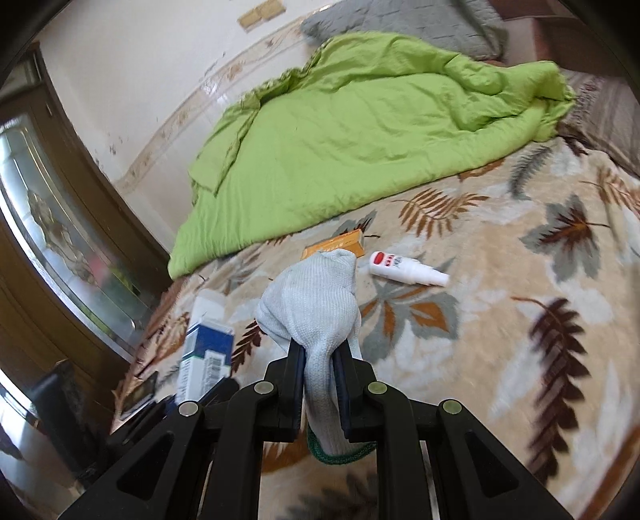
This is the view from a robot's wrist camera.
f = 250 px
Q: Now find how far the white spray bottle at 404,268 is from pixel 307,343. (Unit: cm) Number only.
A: 19.1
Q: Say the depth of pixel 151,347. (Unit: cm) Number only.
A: 51.1
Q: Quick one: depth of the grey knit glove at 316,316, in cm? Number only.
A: 10.8
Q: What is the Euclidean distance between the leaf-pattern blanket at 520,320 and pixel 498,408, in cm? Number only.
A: 8.2
